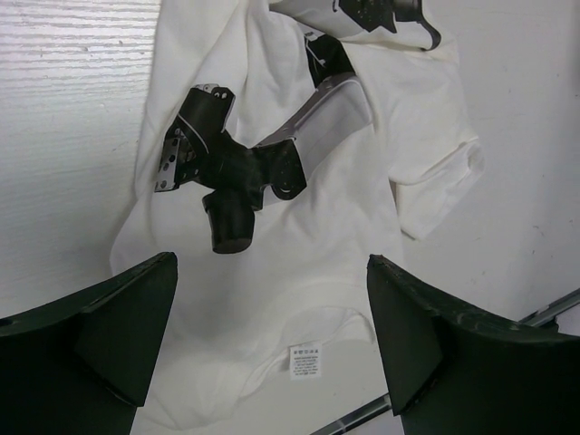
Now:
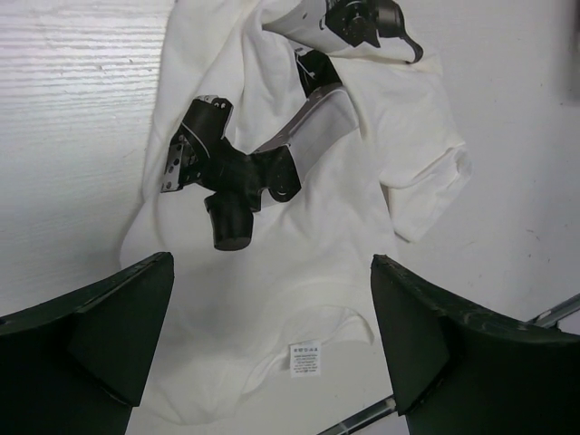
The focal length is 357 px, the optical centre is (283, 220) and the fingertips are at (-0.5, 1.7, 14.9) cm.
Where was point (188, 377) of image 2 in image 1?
[182, 381]
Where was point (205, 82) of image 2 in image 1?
[204, 68]
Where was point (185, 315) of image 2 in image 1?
[179, 317]
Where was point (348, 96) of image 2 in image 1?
[361, 87]
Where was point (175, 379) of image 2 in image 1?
[167, 383]
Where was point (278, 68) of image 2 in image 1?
[285, 54]
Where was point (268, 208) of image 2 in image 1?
[271, 206]
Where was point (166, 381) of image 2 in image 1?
[158, 384]
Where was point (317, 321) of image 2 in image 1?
[318, 322]
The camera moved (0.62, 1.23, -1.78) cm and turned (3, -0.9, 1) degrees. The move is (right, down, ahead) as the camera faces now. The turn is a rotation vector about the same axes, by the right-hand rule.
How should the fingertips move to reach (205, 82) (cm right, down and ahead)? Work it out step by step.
In image 1: (204, 68)
Lens distortion: small
Without the rotation = (204, 68) rotated by (-3, 0.9, -1) degrees = (209, 91)
Shift in y = 91 - 82 = 9 px, too small to triangulate
Depth by eye ≈ 22.0 cm
Right of the camera = (x - centre x) · depth / focal length = (205 - 283) · 22.0 / 357 = -4.8 cm
Down from the camera = (y - centre y) · depth / focal length = (82 - 220) · 22.0 / 357 = -8.5 cm
Offset = (right, down, depth) - fingertips = (-4.8, -8.5, 22.0) - (-0.5, 1.7, 14.9) = (-4.3, -10.2, 7.1) cm
Between the fingers? no
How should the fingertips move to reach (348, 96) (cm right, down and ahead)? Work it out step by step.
In image 1: (361, 87)
Lens distortion: small
Without the rotation = (361, 87) rotated by (-3, 0.9, -1) degrees = (363, 106)
Shift in x = 363 - 348 = 15 px
Pixels from centre = 363 - 283 = 80 px
Depth = (focal length · move right - pixels from centre · move ahead) / shift = (357 · 0.62 - 80 · (-1.78)) / 15 = (221.34 - (-142.4)) / 15 = 363.74 / 15 = 24.2 cm
Right of the camera = (x - centre x) · depth / focal length = (348 - 283) · 24.2 / 357 = 4.4 cm
Down from the camera = (y - centre y) · depth / focal length = (96 - 220) · 24.2 / 357 = -8.4 cm
Offset = (right, down, depth) - fingertips = (4.4, -8.4, 24.2) - (-0.5, 1.7, 14.9) = (4.9, -10.1, 9.3) cm
Between the fingers? no
